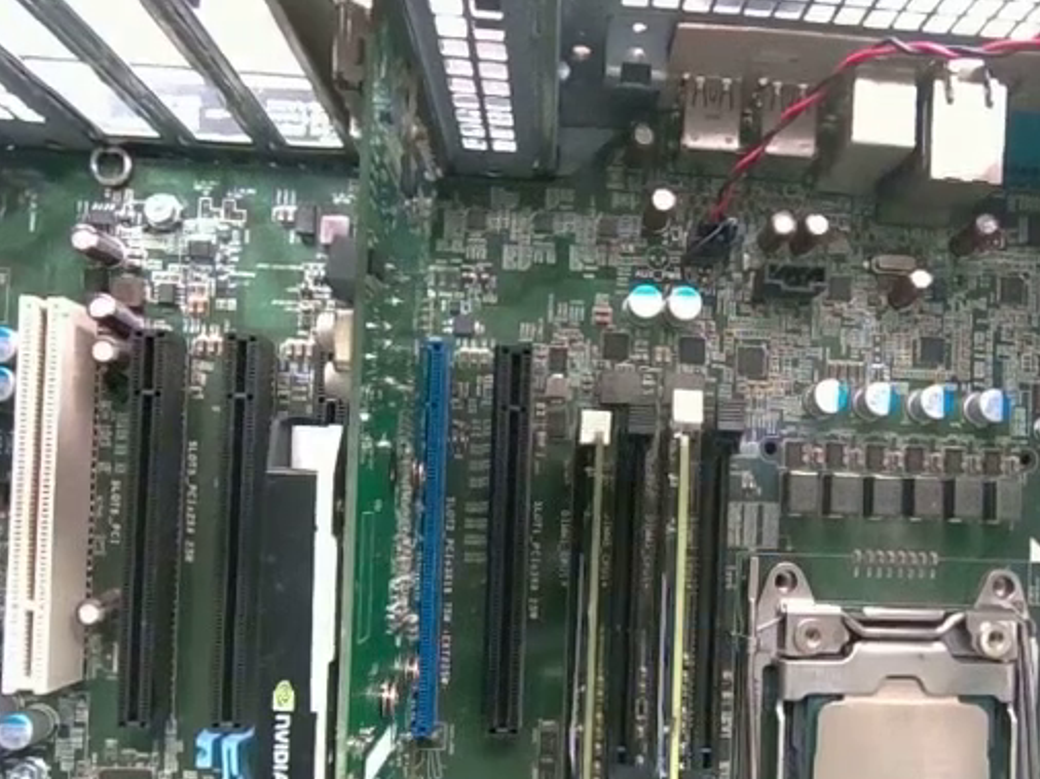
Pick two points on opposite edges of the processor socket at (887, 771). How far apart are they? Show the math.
Real size ≈ 4.4 cm
Edge pixels: (812, 771), (987, 771)
Size in pixels = 987 − 812 = 175 px
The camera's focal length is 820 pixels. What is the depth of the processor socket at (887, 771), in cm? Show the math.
Depth = focal length × real size / size in pixels = 820 × 4.4 / 175 = 20.6 cm
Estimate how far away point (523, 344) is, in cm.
19.6
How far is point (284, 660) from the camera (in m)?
0.12
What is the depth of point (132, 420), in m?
0.18
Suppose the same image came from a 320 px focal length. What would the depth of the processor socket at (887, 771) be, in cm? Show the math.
Depth = focal length × real size / size in pixels = 320 × 4.4 / 175 = 8.0 cm
